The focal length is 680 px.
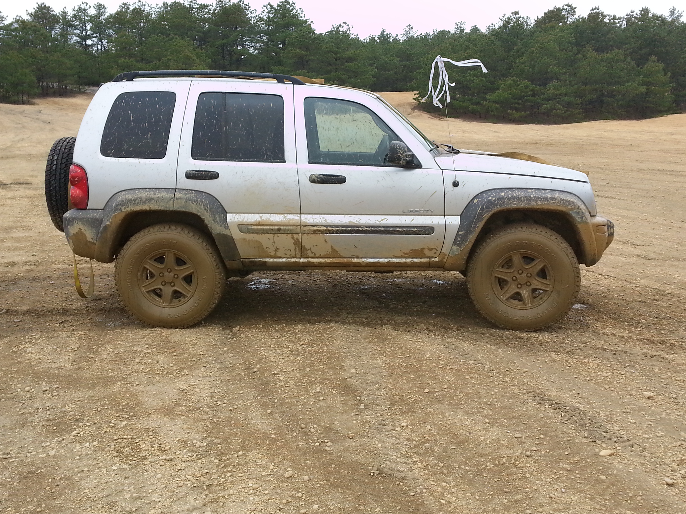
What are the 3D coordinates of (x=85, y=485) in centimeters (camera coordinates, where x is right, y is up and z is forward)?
(-128, -113, 337)

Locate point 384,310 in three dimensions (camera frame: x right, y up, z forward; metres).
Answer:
(0.37, -0.49, 6.19)

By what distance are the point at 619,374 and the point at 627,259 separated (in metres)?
3.92

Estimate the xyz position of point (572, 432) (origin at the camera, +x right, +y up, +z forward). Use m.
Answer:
(1.32, -1.01, 3.91)

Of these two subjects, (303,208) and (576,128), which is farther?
(576,128)

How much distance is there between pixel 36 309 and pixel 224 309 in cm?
169

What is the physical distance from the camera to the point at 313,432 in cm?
392

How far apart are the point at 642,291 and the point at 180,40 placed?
36499 mm

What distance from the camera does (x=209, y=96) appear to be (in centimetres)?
544

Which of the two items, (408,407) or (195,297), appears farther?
(195,297)

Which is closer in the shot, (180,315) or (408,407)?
(408,407)

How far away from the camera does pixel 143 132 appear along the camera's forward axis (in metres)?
5.39

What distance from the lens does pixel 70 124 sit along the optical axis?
91.8 feet

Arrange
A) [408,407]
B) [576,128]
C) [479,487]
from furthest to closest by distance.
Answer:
[576,128], [408,407], [479,487]

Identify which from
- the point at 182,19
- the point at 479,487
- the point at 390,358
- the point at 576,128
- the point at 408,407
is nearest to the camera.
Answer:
the point at 479,487

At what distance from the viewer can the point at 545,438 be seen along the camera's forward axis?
3838 millimetres

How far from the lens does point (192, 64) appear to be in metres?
35.2

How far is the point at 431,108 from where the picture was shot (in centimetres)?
3445

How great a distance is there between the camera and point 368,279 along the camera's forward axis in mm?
7324

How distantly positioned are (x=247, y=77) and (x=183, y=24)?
42.2 metres

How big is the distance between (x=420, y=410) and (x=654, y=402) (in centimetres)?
150

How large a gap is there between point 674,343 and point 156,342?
161 inches

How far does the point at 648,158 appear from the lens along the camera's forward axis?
63.5ft
